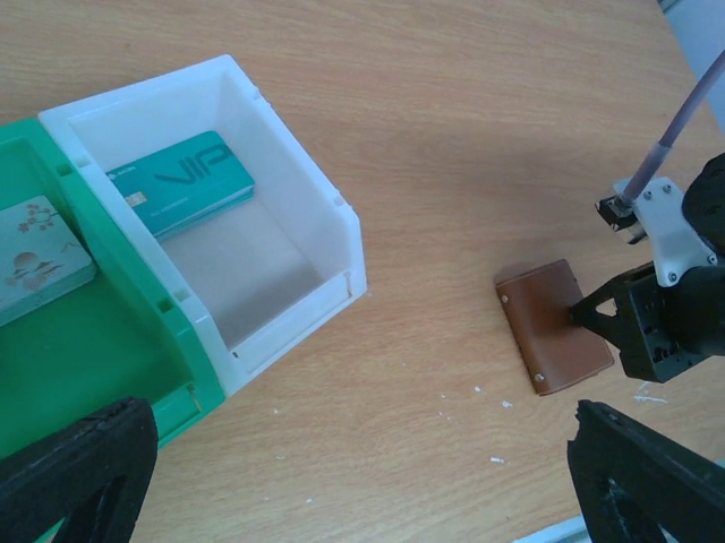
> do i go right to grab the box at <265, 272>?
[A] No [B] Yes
A
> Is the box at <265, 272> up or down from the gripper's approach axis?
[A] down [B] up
A
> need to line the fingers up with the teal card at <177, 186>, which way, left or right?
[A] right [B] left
B
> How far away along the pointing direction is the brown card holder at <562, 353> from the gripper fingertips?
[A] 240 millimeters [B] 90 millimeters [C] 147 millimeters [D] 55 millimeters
A
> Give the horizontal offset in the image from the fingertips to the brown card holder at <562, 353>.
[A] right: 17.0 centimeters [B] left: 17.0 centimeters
A
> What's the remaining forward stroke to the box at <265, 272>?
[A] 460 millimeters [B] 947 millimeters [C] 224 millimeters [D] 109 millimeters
C
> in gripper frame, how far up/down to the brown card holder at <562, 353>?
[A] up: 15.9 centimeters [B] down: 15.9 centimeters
B
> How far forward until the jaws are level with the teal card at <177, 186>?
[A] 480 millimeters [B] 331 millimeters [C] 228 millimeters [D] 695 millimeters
C
